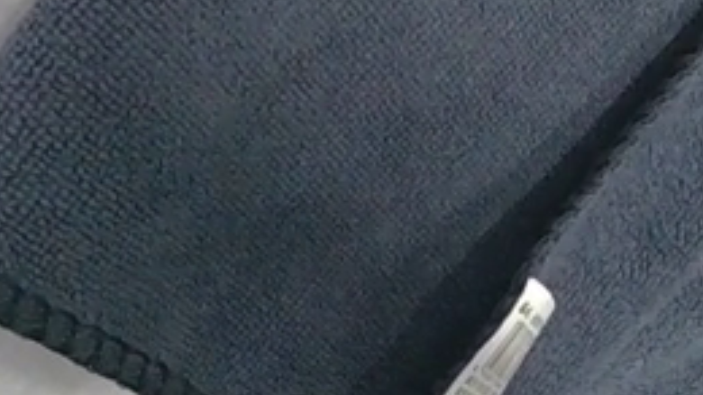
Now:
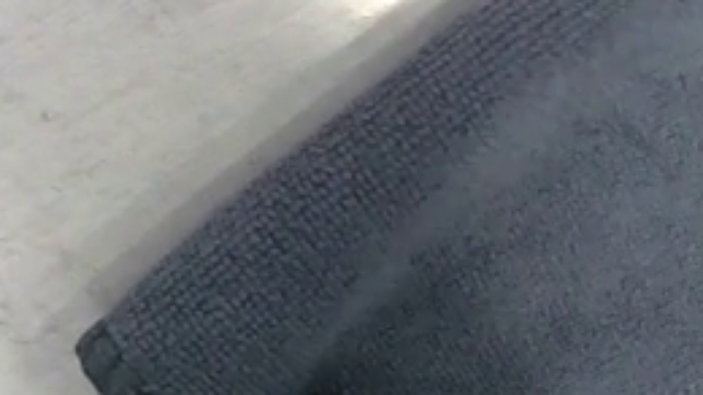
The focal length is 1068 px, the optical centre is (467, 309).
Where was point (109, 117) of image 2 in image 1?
out of view
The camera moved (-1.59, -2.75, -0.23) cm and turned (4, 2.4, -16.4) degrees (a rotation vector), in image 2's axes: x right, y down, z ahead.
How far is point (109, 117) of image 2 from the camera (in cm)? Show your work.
Same point in image 1: out of view, so can't triangulate
Estimated depth: about 12.0 cm
